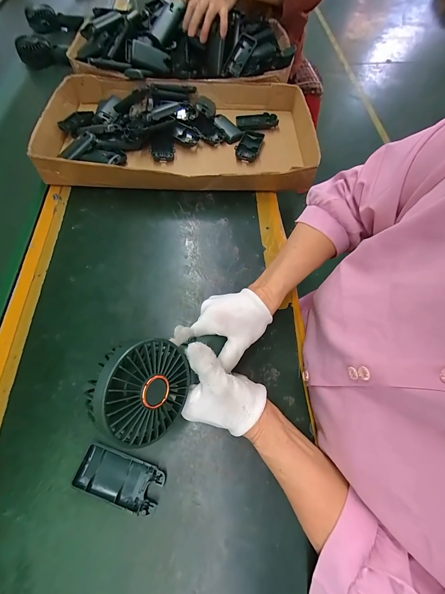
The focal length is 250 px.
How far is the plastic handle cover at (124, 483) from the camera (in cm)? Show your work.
Endpoints: (78, 469), (157, 504)
Real size ≈ 9.5 cm
Size in pixels = √((157 - 78)² + (504 - 469)²) = 86 px
Distance from the camera = focal length · real size / size in pixels = 250 · 9.5 / 86 = 27.6 cm
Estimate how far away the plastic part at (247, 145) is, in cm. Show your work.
Endpoints: (253, 131), (244, 161)
Real size ≈ 6.8 cm
Size in pixels = √((253 - 244)² + (161 - 131)²) = 31 px
Distance from the camera = focal length · real size / size in pixels = 250 · 6.8 / 31 = 54.8 cm
